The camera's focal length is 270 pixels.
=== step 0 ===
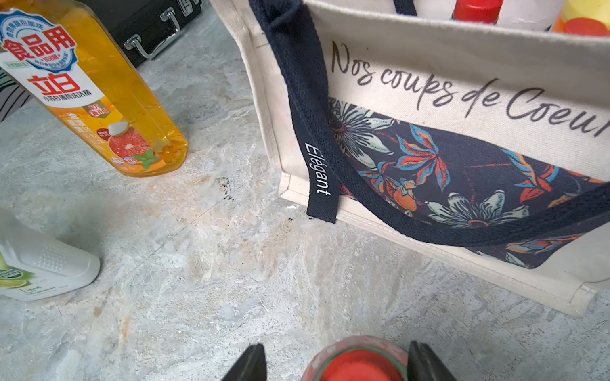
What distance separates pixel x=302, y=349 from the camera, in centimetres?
Around 26.5 centimeters.
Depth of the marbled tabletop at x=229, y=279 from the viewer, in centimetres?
The marbled tabletop at x=229, y=279 sits about 31.7 centimeters away.
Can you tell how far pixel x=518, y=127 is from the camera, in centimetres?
About 14.9 centimeters.
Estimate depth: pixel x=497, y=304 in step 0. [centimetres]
It's roughly 25.5 centimeters from the lens.
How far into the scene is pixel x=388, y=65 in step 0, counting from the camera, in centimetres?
It's roughly 16.6 centimeters from the lens.
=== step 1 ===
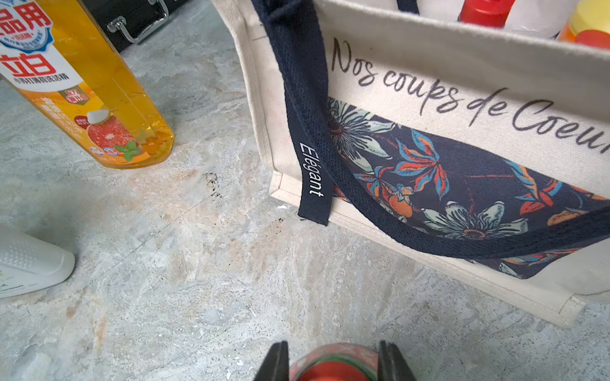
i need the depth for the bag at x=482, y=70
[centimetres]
Looks like 12.4 centimeters.
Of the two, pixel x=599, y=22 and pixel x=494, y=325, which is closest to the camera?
Pretty sure it's pixel x=599, y=22.
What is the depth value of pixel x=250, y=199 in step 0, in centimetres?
It's roughly 37.2 centimeters from the lens.
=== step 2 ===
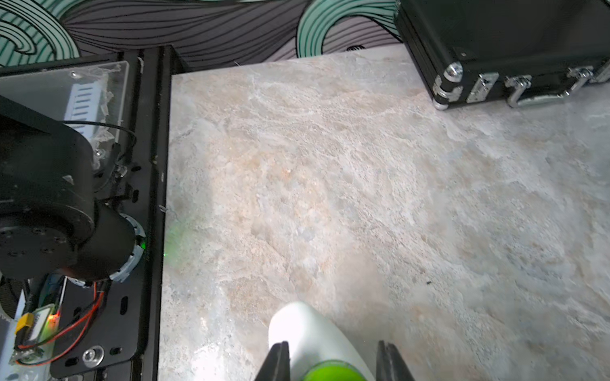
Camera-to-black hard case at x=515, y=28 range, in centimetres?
Close to 36.2 centimeters.
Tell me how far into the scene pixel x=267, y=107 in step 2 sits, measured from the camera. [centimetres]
39.0 centimeters from the camera.
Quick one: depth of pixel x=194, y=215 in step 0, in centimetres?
Estimated at 37.2 centimeters.
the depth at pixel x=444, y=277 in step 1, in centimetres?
About 27.9 centimeters.
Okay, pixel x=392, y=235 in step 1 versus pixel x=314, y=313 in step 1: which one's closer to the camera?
Pixel x=392, y=235 in step 1 is closest.
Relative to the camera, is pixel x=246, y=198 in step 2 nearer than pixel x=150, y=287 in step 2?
no
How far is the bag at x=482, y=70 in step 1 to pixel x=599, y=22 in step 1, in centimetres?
The distance is about 10.7 centimeters.
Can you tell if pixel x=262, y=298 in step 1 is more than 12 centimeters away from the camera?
yes
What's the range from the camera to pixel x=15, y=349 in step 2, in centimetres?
Approximately 24.0 centimeters.
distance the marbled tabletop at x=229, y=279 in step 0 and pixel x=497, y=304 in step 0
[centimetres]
Around 28.8 centimeters, point to point.
